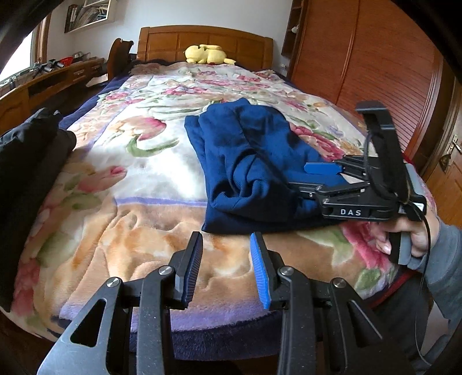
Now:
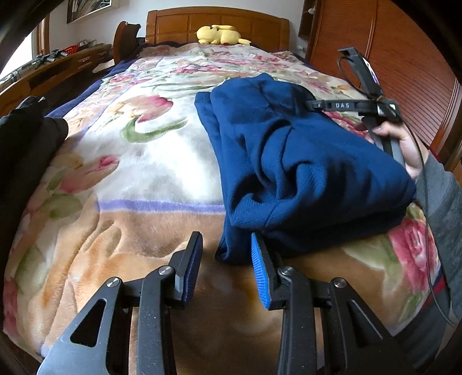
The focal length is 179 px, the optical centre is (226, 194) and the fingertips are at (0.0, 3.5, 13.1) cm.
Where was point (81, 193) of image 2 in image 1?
[100, 193]
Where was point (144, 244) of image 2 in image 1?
[154, 223]
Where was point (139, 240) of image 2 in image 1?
[151, 220]
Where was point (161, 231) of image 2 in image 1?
[165, 215]
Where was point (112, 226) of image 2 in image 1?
[129, 213]
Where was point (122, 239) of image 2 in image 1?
[138, 220]
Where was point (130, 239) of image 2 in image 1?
[144, 220]
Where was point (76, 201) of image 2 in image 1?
[96, 198]
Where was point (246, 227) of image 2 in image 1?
[220, 208]
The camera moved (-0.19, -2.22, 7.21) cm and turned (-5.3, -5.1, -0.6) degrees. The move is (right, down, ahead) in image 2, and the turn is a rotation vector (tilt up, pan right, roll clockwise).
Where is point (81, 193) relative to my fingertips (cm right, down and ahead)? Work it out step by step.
Same point in image 1: (100, 193)
Lens distortion: too large to triangulate
Depth ≈ 14.5 cm
Right of the camera ≈ -15.5 cm
Down from the camera ≈ -0.1 cm
From the fingertips = (right, down, depth) - fingertips = (-15.5, -0.1, 14.5) - (0.0, 3.5, 13.1) = (-15.5, -3.6, 1.4) cm
Between the fingers? no
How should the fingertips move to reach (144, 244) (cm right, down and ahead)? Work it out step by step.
Same point in image 1: (154, 223)
Lens distortion: large, but it has little effect on this depth
Without the rotation = (154, 223) rotated by (5.3, 5.1, 0.6) degrees = (172, 205)
Disparity in y = 205 - 244 = -39 px
Pixels from centre = 205 - 194 = 11 px
Depth = (focal length * move down - pixels from centre * move ahead) / disparity = (179 * (-2.22) - 11 * 7.21) / (-39) = (-397.38 - 79.31) / (-39) = -476.69 / (-39) = 12.2 cm
Right of the camera ≈ -6.2 cm
Down from the camera ≈ 3.8 cm
From the fingertips = (right, down, depth) - fingertips = (-6.2, 3.8, 12.2) - (0.0, 3.5, 13.1) = (-6.2, 0.3, -0.9) cm
Between the fingers? no
